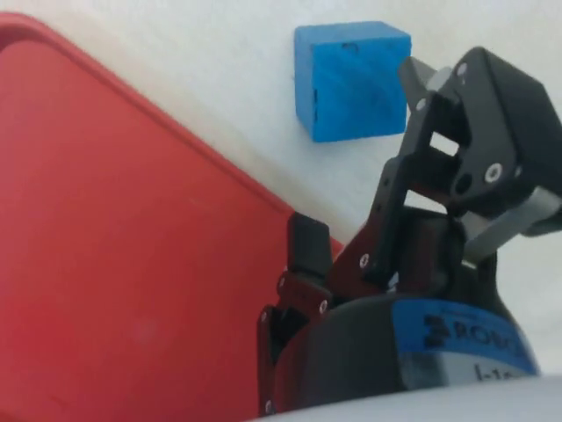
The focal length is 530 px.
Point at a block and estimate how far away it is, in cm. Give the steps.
Location: (349, 97)
Edge pixels: (350, 23), (357, 138)
Size in the image = sqrt((357 - 350)**2 + (138 - 23)**2) = 115 px
Real size ~ 6.1 cm
Depth = focal length * real size / size in the image = 530 * 6.1 / 115 = 28.1 cm
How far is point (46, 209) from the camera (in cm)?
31.3
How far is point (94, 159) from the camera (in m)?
0.303
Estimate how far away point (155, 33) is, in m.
0.277
